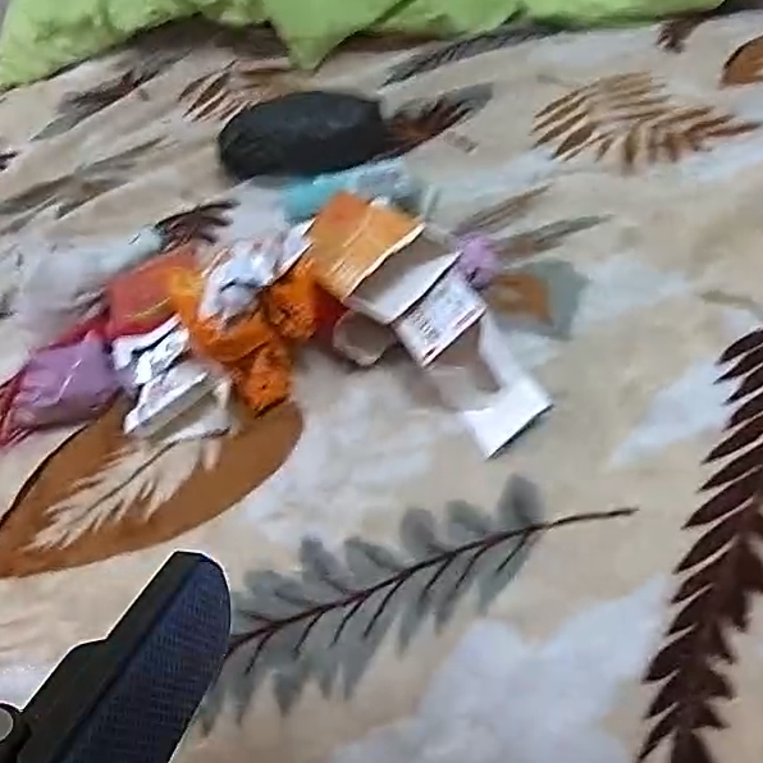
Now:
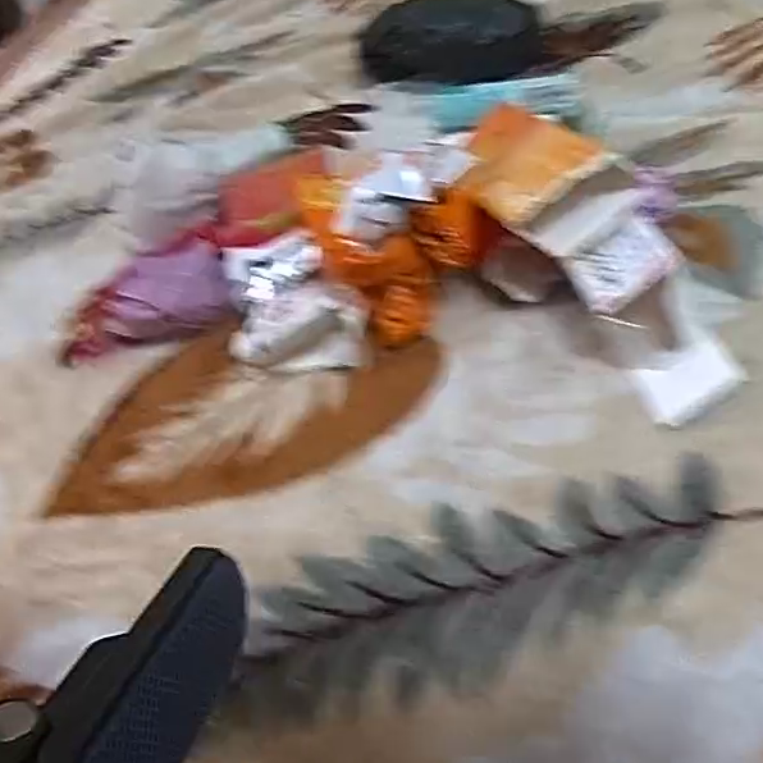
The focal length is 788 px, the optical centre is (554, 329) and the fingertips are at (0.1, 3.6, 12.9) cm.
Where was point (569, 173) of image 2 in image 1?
[391, 247]
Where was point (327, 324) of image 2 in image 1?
[200, 397]
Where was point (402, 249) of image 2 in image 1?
[256, 327]
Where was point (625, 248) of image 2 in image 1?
[444, 307]
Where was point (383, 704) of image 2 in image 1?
[268, 709]
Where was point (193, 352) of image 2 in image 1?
[92, 432]
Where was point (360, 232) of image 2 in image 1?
[218, 315]
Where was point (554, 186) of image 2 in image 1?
[380, 260]
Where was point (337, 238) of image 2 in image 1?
[201, 322]
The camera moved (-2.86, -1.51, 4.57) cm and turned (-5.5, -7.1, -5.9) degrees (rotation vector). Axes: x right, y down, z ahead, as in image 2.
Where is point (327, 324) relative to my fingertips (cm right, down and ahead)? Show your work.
In image 1: (200, 397)
Lens distortion: significant, but it mostly cancels in the depth
With the camera's turn undone = (200, 397) rotated by (5.5, 7.1, 5.9) degrees = (311, 290)
Parallax in y = 290 - 324 = -34 px
Pixels from centre = 290 - 329 = -39 px
Depth = (focal length * move down - pixels from centre * move ahead) / parallax = (788 * (-1.51) - (-39) * 4.57) / (-34) = (-1189.88 - (-178.23)) / (-34) = -1011.65 / (-34) = 29.8 cm
Right of the camera ~ -8.8 cm
Down from the camera ~ -0.2 cm
From the fingertips = (right, down, depth) - fingertips = (-8.8, -0.2, 29.8) - (0.1, 3.6, 12.9) = (-8.9, -3.8, 16.9) cm
Would the fingertips close on that exact spot? no
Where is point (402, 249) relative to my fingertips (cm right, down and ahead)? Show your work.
In image 1: (256, 327)
Lens distortion: too large to triangulate
Depth by eye ~ 29.8 cm
Right of the camera = (x - centre x) * depth / focal length = (402 - 554) * 29.8 / 788 = -5.7 cm
Down from the camera = (y - centre y) * depth / focal length = (249 - 329) * 29.8 / 788 = -3.0 cm
From the fingertips = (right, down, depth) - fingertips = (-5.7, -3.0, 29.8) - (0.1, 3.6, 12.9) = (-5.8, -6.6, 16.9) cm
Would the fingertips close on that exact spot? no
